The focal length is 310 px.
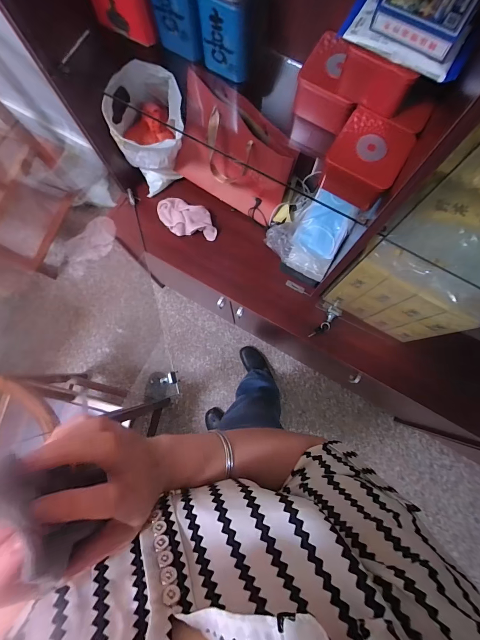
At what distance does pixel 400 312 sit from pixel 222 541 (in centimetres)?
52.7

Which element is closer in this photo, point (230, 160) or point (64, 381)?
point (230, 160)

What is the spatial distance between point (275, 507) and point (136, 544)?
0.371 ft

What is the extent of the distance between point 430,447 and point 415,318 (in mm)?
835

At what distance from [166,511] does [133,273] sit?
133.2 centimetres

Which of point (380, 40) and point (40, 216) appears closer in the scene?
point (380, 40)

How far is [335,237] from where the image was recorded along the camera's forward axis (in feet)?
2.189

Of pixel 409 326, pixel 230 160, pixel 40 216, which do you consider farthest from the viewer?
pixel 40 216

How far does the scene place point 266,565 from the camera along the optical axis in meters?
0.226

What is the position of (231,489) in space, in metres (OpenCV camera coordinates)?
(-0.007, 0.153, 0.276)

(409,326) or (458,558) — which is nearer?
(409,326)

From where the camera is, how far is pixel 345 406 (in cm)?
126.8

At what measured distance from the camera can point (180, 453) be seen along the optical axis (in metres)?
0.309

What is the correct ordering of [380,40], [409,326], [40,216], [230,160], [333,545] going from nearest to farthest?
[333,545]
[380,40]
[409,326]
[230,160]
[40,216]

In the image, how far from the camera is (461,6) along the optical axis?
1.050ft

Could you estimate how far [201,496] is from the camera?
0.273m

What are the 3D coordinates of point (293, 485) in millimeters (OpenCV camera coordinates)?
(59, 183, 337)

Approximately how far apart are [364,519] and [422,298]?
0.382 m

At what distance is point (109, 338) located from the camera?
4.439 ft

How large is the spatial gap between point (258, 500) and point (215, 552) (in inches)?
1.92

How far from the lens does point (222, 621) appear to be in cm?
17.4

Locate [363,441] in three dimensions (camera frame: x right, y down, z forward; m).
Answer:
(0.489, 0.480, 1.216)

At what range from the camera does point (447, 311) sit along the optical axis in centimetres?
48.6
